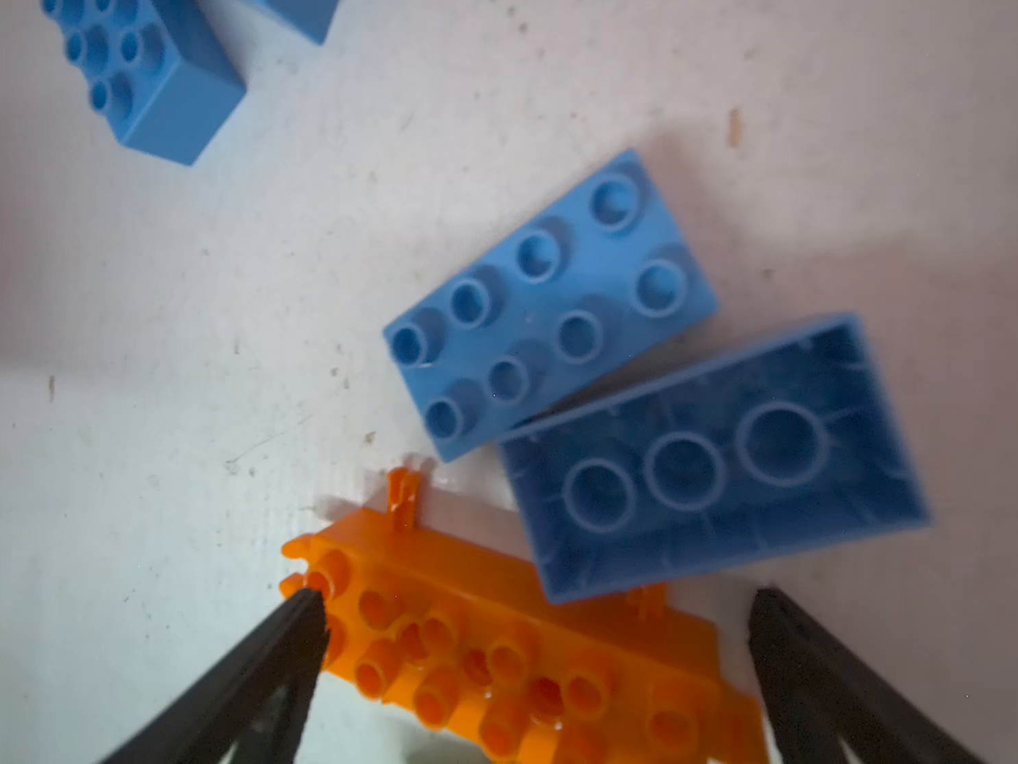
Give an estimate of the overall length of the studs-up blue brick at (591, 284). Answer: It comes to about 6.4 cm.
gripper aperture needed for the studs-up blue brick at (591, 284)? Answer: Around 3.1 cm across.
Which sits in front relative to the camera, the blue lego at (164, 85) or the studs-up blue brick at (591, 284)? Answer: The studs-up blue brick is the nearer one.
